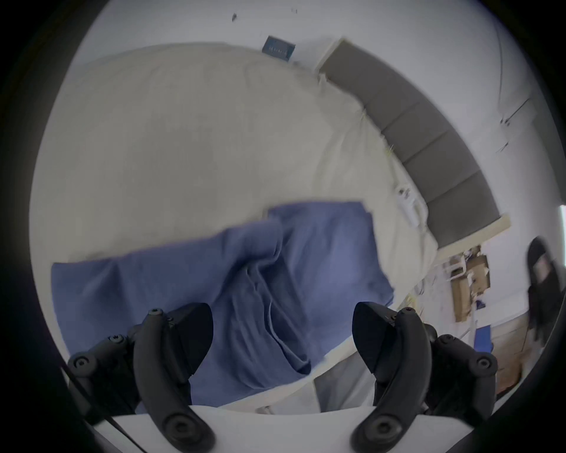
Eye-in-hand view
the depth at point (345, 356)?
(a) 8.5 centimetres (b) 74.6 centimetres (c) 17.6 centimetres (d) 36.2 centimetres
c
the depth at point (226, 121)?
(a) 13.7 centimetres (b) 21.5 centimetres (c) 33.9 centimetres
b
the depth at point (335, 153)?
(a) 31.9 centimetres (b) 55.7 centimetres (c) 97.3 centimetres (d) 170.0 centimetres
a
the depth at point (197, 193)?
(a) 7.4 centimetres (b) 16.2 centimetres
b
the depth at point (182, 197)?
(a) 10.9 centimetres (b) 15.3 centimetres
b
the depth at point (367, 172)?
(a) 66.9 centimetres (b) 124.0 centimetres (c) 36.0 centimetres
c
